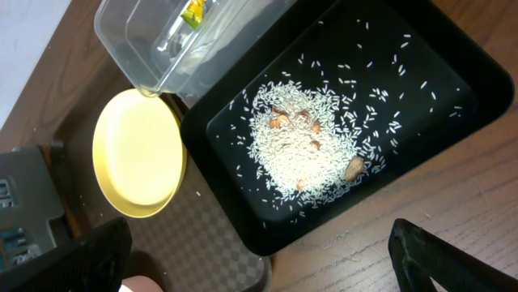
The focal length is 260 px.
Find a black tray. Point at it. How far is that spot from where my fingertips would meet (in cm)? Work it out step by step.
Where the fingertips would meet: at (256, 241), depth ≈ 9.5 cm
Black tray: at (319, 31), depth ≈ 28.4 cm
Ahead = object depth - fingertip depth = 28.4 - 9.5 = 18.9 cm
Right of the fingertips ≈ 6.8 cm
Down from the fingertips ≈ -15.8 cm
Straight-line distance = √(ahead² + right² + down²) = √(18.9² + 6.8² + (-15.8)²) = 25.6 cm
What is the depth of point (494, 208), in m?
0.224
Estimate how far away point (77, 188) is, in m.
0.474
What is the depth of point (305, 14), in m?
0.275
